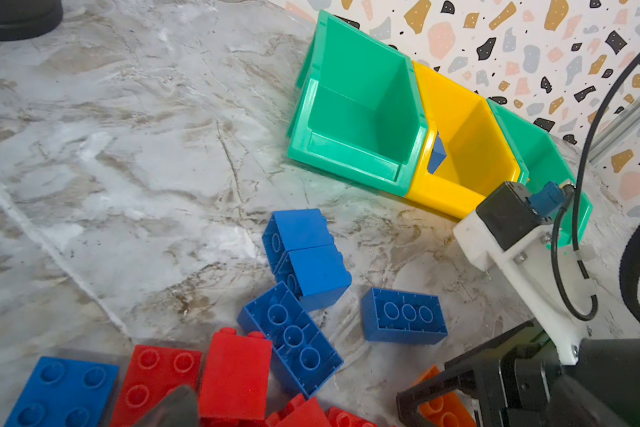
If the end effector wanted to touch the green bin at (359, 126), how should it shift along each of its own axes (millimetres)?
In the end effector's own frame, reaching the green bin at (359, 126) takes a move of 16 millimetres left, 34 millimetres down and 358 millimetres forward.
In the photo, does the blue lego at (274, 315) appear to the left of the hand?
Yep
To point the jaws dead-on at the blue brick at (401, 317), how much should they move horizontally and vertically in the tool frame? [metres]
Shift 0.021 metres right and 0.103 metres down.
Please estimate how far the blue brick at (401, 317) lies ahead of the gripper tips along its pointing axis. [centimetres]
About 13.5 centimetres, forward only.
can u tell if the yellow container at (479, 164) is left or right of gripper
Hmm, right.
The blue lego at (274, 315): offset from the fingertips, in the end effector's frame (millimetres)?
The gripper should go 61 millimetres left, 72 millimetres down and 105 millimetres forward.
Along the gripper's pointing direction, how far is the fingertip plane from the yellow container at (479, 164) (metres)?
About 0.351 metres along the axis.
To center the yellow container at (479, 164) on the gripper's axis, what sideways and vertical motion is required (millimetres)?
You'd move 133 millimetres right and 77 millimetres down.
